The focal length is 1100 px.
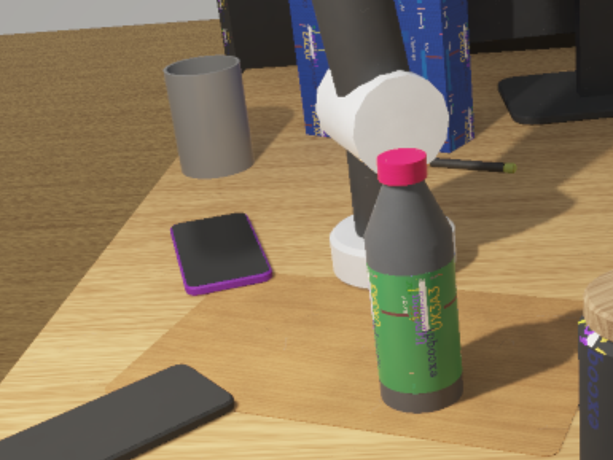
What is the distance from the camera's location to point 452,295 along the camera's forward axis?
0.675m

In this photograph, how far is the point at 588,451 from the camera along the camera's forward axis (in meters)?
0.573

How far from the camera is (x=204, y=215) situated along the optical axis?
106.1 cm

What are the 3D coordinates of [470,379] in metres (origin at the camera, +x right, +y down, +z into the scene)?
(0.109, 0.100, 0.723)

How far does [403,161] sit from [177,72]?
578mm

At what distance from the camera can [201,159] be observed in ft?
3.774

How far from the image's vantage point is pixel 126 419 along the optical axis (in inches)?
28.18

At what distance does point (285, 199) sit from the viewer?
107.5 cm

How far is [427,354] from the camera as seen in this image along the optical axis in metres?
0.676

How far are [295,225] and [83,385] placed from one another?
0.296 metres

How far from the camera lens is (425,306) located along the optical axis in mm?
663

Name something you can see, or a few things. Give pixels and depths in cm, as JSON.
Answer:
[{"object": "phone", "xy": [218, 253], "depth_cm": 94.8}, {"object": "pen", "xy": [473, 164], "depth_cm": 108.2}]

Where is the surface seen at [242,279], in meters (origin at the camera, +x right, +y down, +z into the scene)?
(-0.052, 0.040, 0.897)
